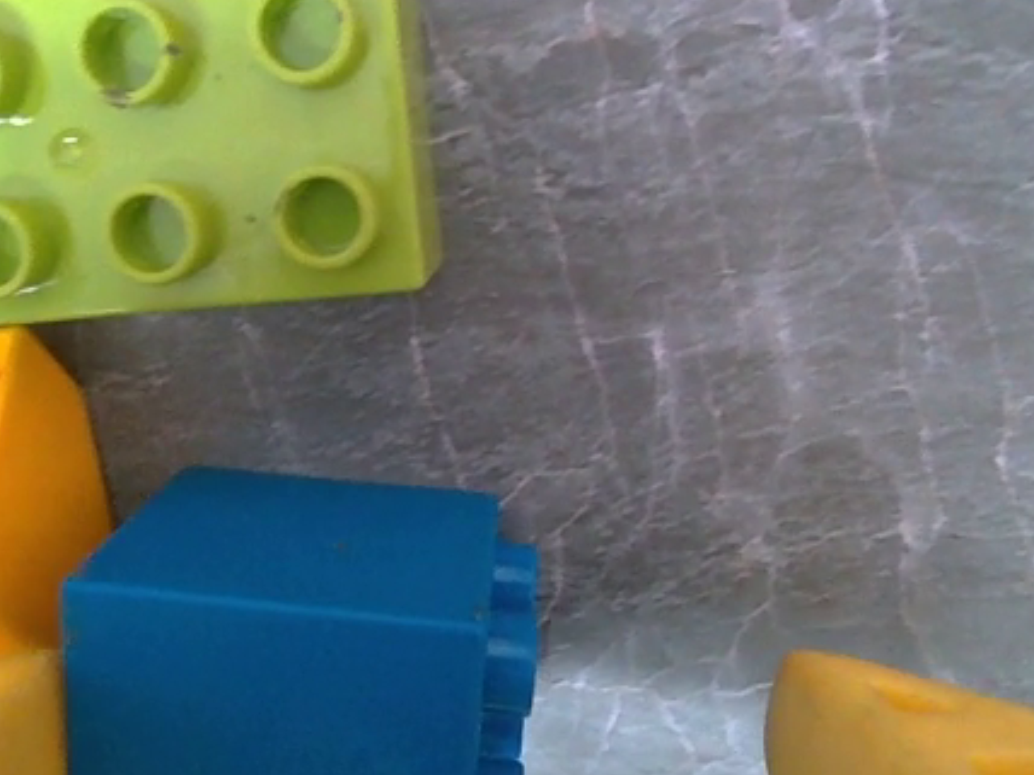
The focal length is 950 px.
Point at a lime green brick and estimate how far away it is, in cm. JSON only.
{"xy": [187, 133], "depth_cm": 8.6}
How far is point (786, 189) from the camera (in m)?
0.099
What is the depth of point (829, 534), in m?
0.106
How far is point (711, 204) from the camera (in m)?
0.101
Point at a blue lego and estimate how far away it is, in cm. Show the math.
Location: (305, 653)
Edge pixels: (65, 677), (522, 717)
Apparent span = sqrt((522 - 65)^2 + (717 - 677)^2) = 459 px
True span ≈ 4.5 cm
Distance from the camera = focal length * true span / apparent span = 950 * 4.5 / 459 = 9.3 cm
